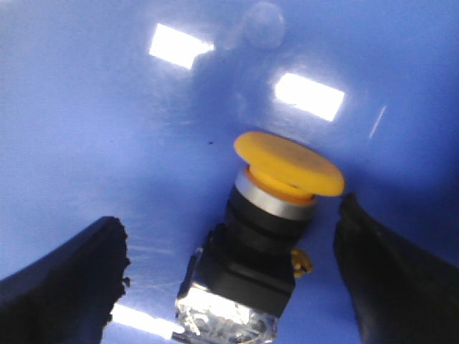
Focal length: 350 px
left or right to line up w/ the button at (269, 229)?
Right
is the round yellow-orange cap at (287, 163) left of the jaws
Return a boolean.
False
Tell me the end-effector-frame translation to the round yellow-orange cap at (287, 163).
0.7 inches right / 1.2 inches up / 0.3 inches forward
